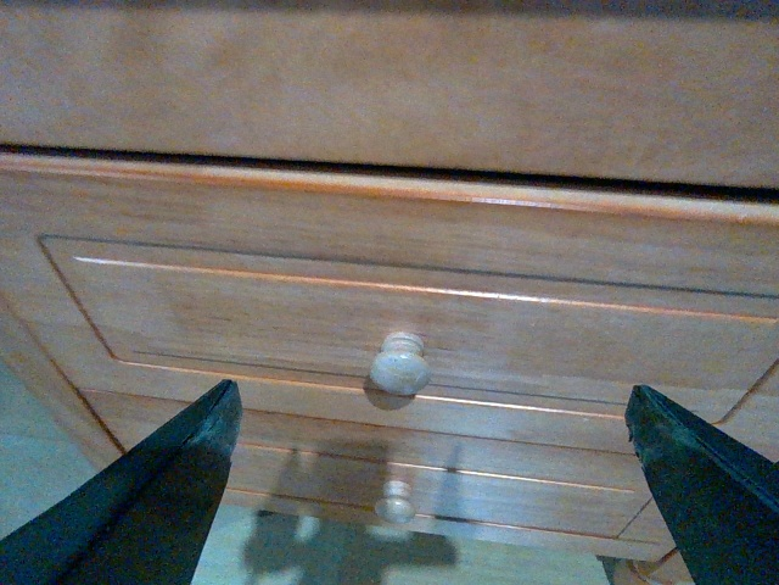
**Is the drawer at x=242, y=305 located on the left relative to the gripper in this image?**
Yep.

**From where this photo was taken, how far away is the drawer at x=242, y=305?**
188 millimeters.

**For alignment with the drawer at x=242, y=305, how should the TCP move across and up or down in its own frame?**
65 millimeters to the left / 27 millimeters down.

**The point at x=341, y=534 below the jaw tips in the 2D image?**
Yep.

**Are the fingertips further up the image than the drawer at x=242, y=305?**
Nope.

